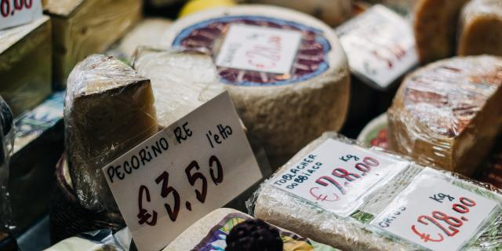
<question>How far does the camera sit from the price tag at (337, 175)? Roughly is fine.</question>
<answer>Roughly 72cm</answer>
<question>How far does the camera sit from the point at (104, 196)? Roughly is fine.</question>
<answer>Roughly 70cm</answer>
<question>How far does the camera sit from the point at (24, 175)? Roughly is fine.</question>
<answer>Roughly 82cm</answer>
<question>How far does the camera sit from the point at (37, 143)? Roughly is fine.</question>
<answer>Roughly 81cm</answer>
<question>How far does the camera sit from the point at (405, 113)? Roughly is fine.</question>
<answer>Roughly 83cm</answer>
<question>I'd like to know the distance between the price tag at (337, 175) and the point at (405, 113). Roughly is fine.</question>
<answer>Roughly 15cm</answer>
